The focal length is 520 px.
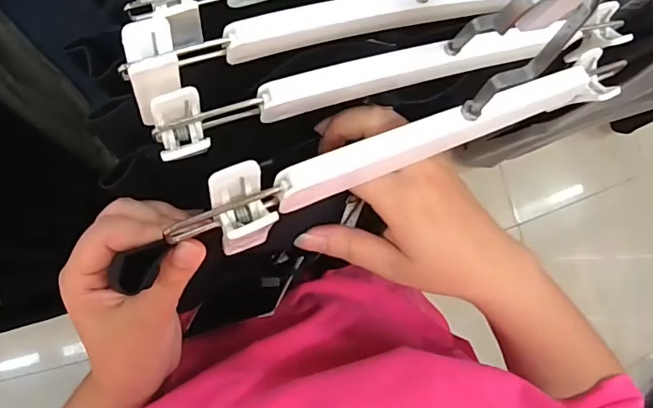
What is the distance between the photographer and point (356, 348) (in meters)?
0.35

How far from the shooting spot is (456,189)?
29.4 cm

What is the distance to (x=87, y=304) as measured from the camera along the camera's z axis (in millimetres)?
233

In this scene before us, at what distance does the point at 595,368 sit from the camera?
0.33 m

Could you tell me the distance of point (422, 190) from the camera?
10.87 inches

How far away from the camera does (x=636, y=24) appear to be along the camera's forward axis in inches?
22.46

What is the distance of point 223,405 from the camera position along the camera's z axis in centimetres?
24.7

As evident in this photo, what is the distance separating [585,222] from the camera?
61.77 inches
